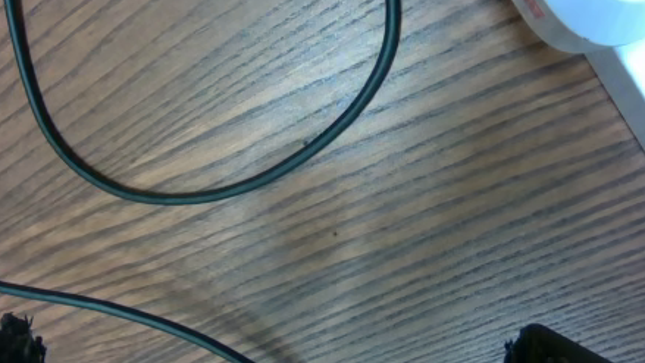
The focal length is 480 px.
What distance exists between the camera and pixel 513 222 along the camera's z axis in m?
0.170

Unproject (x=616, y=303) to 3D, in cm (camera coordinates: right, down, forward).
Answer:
(9.9, 4.1, 16.9)

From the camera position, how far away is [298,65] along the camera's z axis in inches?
6.83

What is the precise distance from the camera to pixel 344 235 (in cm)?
18.2

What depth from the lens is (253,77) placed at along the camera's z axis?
0.177 m

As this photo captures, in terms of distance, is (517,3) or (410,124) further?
(410,124)

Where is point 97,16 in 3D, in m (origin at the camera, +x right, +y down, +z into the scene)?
(-0.091, -0.067, 0.184)

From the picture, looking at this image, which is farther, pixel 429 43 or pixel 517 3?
pixel 429 43

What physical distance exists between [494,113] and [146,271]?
5.93 inches

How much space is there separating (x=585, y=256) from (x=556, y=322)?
0.026 m

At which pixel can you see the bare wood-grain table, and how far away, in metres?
(259, 249), 0.189 metres

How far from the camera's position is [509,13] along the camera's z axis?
0.159m

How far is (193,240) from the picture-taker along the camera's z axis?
19.3cm

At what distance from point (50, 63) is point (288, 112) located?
10.6 cm

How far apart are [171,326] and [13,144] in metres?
0.109

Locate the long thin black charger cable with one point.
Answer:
[187,197]

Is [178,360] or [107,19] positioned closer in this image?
[107,19]

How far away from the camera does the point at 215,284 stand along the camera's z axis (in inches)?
7.66

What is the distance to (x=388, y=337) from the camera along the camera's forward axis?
18.5 cm
